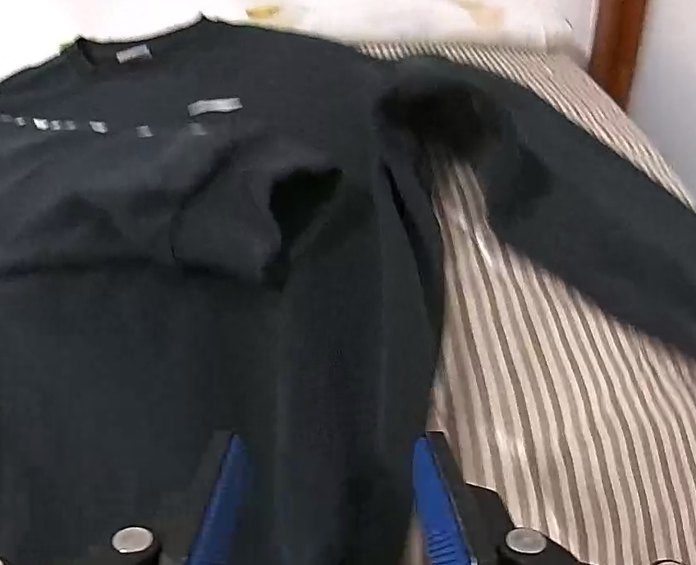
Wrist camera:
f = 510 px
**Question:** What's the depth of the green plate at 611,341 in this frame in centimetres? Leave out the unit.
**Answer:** not found

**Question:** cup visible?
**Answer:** no

**Question:** Do you think the point at 391,375 or the point at 692,77 is closer to the camera?
**Answer:** point at 391,375

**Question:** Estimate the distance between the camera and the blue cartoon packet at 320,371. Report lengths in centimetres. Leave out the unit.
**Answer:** not in frame

**Question:** Need depth of the point at 364,305 from the camera. Report lengths in centimetres. Leave out the unit.
**Answer:** 22.2

**Question:** At which pixel can you see the black long-sleeved sweatshirt, and how far away, in centimetres?
**Answer:** 89,381, 19.8 cm

